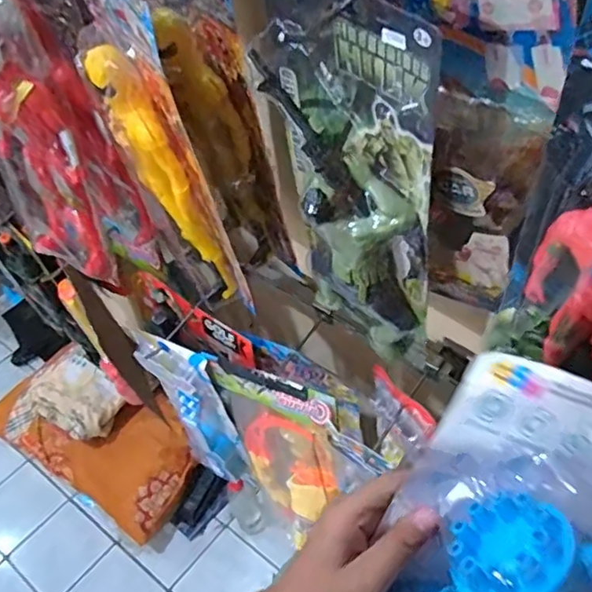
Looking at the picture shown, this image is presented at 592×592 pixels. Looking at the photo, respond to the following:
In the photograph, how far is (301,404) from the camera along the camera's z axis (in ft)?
2.575

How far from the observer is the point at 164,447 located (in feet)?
4.713

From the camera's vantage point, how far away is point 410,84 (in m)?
0.379

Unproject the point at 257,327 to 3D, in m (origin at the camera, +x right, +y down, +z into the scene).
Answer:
(-0.071, 0.062, 1.113)

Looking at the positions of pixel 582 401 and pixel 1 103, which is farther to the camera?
pixel 1 103

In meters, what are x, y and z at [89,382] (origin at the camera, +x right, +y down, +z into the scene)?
(-0.506, 0.218, 1.476)

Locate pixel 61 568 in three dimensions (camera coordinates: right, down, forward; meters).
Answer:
(-0.570, 0.667, 1.423)

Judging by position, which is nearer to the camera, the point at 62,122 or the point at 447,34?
the point at 447,34

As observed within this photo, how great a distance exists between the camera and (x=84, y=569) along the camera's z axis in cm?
141.9

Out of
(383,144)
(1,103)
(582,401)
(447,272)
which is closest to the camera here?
(582,401)

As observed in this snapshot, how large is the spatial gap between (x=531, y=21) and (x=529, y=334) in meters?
0.211

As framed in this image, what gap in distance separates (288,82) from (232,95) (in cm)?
10.9

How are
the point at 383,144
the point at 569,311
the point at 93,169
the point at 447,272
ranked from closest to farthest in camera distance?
1. the point at 569,311
2. the point at 383,144
3. the point at 447,272
4. the point at 93,169

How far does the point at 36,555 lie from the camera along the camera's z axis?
1.459 meters

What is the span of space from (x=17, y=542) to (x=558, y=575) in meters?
1.572

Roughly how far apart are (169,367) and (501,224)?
56.4 centimetres

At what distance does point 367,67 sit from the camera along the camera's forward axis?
0.407 m

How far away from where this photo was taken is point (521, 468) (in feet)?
0.947

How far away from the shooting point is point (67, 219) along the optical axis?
0.779 metres

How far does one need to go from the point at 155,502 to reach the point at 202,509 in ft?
0.428

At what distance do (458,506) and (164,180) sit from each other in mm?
395

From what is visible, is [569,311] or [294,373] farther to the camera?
[294,373]

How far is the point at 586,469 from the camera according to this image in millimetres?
280
